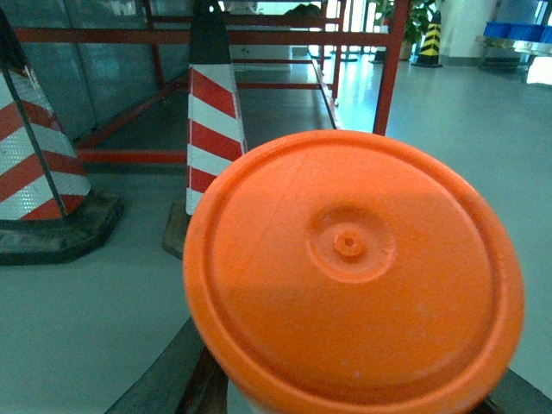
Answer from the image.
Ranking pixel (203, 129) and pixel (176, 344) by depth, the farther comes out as pixel (203, 129).
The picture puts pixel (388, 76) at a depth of 114.9 centimeters.
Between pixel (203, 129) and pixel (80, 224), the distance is 48.4 centimeters.
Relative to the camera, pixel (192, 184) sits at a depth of 99.7 centimeters.
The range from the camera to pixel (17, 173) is 93.1 centimeters.
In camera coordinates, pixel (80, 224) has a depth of 104.1 centimeters.
